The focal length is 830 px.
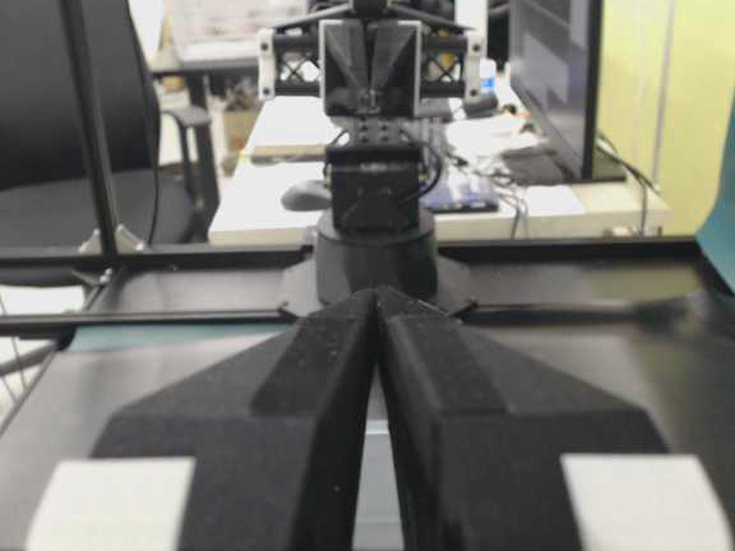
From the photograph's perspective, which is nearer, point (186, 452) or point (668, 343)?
point (186, 452)

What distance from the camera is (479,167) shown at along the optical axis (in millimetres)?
1282

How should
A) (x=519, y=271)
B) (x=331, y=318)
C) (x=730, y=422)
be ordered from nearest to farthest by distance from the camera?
(x=331, y=318), (x=730, y=422), (x=519, y=271)

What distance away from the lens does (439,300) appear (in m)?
0.773

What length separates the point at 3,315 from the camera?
777 mm

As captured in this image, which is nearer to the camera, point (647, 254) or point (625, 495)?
point (625, 495)

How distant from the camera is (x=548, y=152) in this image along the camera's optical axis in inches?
51.87

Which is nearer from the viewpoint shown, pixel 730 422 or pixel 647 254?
pixel 730 422

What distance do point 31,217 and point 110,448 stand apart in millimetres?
1719

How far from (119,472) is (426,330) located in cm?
5.4

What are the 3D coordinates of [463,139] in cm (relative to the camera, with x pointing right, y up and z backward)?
(16.3, 23.0, -140.5)

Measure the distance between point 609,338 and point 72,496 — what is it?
0.693 m

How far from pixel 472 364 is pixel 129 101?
1.798 metres

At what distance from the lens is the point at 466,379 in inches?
3.85

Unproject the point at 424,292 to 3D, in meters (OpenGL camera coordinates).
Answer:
(0.051, -0.016, -0.751)

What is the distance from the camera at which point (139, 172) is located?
1803mm

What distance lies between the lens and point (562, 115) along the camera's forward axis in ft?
3.786

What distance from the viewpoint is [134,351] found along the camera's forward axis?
72.3 centimetres

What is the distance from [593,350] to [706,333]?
0.107 m

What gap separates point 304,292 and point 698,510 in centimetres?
72.0

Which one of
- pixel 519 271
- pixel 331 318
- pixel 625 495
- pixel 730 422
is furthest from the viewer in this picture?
pixel 519 271

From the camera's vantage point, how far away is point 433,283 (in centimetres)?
76.3

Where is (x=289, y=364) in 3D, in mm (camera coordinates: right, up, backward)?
(-10, -11, -105)
